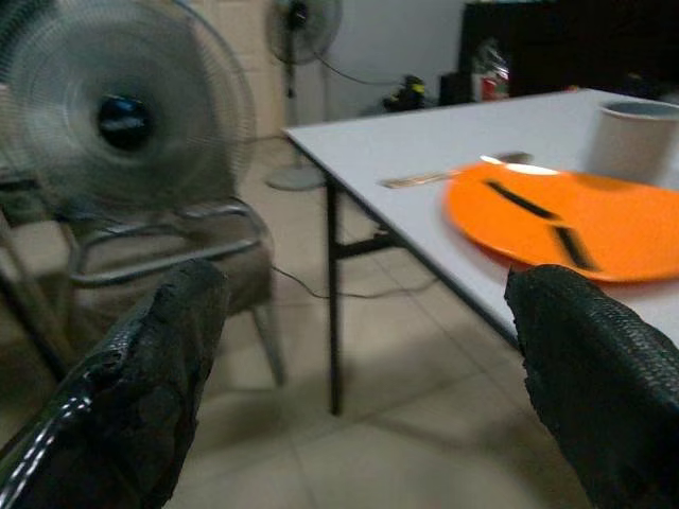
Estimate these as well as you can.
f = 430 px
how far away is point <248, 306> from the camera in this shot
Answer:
Approximately 89.3 centimetres.
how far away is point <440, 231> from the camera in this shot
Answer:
Approximately 38.5 centimetres.
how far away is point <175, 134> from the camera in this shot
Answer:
Approximately 75.9 centimetres.
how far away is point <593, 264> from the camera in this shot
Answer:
Approximately 32.3 centimetres.
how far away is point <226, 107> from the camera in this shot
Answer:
Approximately 76.5 centimetres.
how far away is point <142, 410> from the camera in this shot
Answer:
Approximately 6.2 centimetres.
